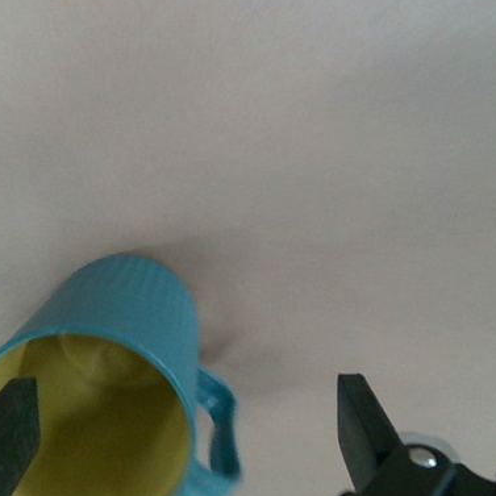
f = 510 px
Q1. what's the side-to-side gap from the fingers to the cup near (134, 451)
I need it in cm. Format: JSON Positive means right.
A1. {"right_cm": -2.8}

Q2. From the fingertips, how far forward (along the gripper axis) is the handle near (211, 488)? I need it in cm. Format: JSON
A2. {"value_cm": 7.5}

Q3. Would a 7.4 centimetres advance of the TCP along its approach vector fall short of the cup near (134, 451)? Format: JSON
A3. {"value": false}

